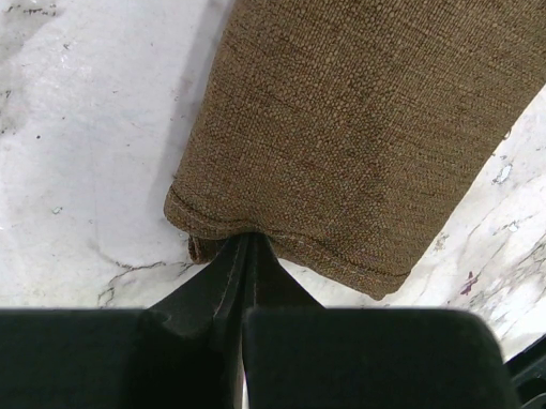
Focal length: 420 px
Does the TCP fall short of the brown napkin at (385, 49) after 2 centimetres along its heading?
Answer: No
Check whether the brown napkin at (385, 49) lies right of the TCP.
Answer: Yes
